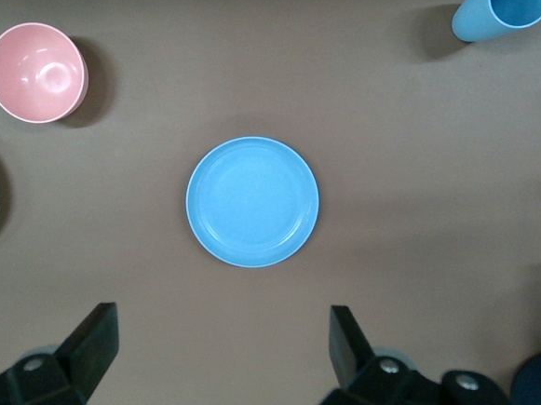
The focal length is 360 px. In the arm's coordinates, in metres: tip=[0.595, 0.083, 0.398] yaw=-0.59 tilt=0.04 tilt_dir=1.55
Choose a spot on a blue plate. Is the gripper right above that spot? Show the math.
Blue plate: pixel (252, 201)
Where the gripper would land: (247, 201)
Gap right in the image ≈ 0.008 m
Gap up in the image ≈ 0.001 m
Image right, in the arm's axes = (cos(yaw), sin(yaw)) = (cos(-0.59), sin(-0.59)) = (0.831, -0.556)
Image up, in the arm's axes = (-sin(yaw), cos(yaw)) = (0.556, 0.831)
Move = gap right × image right + gap up × image up = 0.008 × (0.831, -0.556) + 0.001 × (0.556, 0.831) = (0.007, -0.004) m
New position = tip + move = (0.595, 0.083) + (0.007, -0.004) = (0.602, 0.079) m
Distance to move = √(0.007² + (-0.004)²) = 0.008 m
Lined up (within 0.02 m)? 0.008 < 0.02, so yes
